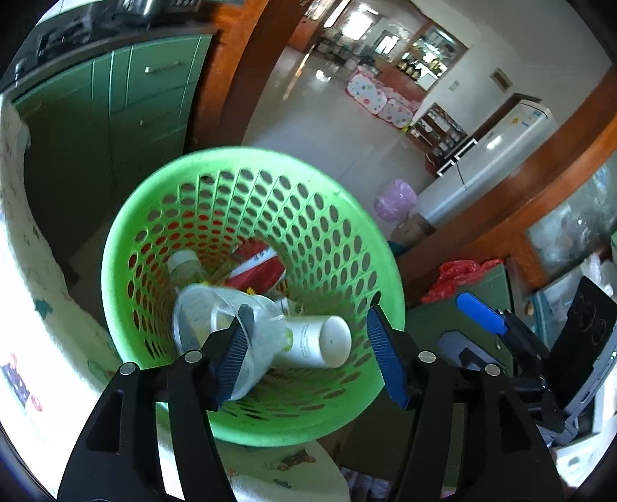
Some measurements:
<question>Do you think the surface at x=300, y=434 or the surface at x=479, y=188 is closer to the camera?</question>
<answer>Depth-wise, of the surface at x=300, y=434 and the surface at x=479, y=188, the nearer is the surface at x=300, y=434.</answer>
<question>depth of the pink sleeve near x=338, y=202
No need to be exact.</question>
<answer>I don't see any pink sleeve in this image.</answer>
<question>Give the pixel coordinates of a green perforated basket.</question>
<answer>x=349, y=216</answer>
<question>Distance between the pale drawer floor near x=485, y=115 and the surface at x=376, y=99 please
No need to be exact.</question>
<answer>I don't see any pale drawer floor in this image.</answer>
